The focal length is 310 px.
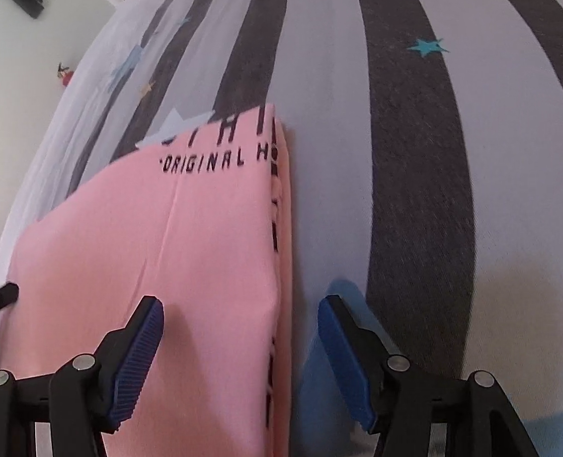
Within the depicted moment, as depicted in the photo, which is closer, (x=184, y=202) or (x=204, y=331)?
(x=204, y=331)

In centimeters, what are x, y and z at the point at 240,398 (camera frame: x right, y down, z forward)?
(-1.2, 5.9, 9.6)

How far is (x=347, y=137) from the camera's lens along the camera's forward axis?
0.14 m

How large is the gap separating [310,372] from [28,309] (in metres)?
0.22

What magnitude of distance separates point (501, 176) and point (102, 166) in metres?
0.28

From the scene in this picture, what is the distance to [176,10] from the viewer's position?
0.33m

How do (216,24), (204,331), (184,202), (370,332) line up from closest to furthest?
(370,332) < (204,331) < (184,202) < (216,24)

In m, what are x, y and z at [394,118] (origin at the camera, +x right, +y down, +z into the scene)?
(0.053, -0.049, 0.130)

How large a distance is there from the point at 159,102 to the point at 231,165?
15.1 cm

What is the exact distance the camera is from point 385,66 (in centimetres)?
14.2

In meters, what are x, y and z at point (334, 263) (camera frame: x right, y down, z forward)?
(0.021, 0.013, 0.121)

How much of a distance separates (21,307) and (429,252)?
11.18 inches

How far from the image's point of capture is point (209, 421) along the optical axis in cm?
9.7

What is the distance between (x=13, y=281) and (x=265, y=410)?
10.58 inches

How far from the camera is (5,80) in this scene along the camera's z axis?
3.639 feet

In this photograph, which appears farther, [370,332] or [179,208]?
[179,208]

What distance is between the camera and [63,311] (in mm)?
157

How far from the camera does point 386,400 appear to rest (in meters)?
0.07

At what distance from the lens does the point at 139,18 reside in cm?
40.8

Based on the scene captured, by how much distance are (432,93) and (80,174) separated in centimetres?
30.6

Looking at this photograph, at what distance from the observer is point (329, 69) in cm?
15.8

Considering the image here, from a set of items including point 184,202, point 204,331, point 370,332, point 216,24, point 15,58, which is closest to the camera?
point 370,332

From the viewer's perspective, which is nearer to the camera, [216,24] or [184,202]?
[184,202]
